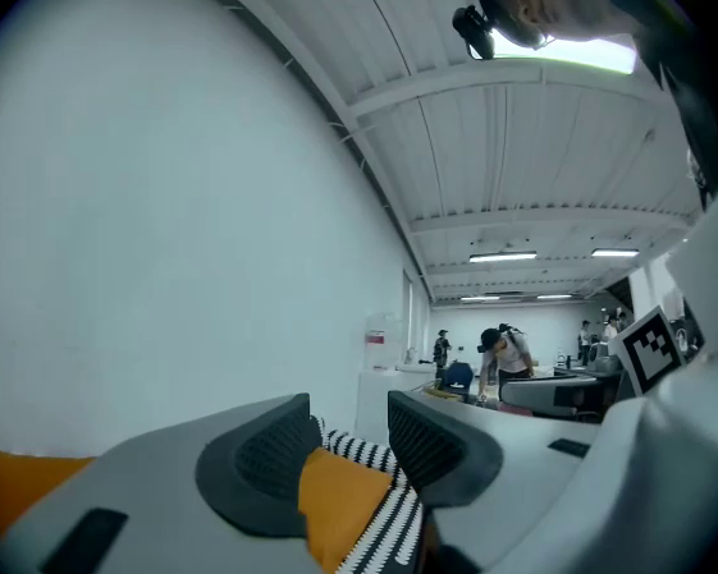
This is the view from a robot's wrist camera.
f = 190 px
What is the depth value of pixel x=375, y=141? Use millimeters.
Roughly 1557 millimeters
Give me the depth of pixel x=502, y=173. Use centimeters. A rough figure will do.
Roughly 166 centimeters
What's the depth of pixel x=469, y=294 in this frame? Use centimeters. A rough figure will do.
Roughly 431 centimeters
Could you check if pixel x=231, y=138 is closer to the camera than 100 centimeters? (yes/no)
Yes
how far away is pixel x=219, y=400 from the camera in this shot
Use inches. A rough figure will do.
Roughly 19 inches
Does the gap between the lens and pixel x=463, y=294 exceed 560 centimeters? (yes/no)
No
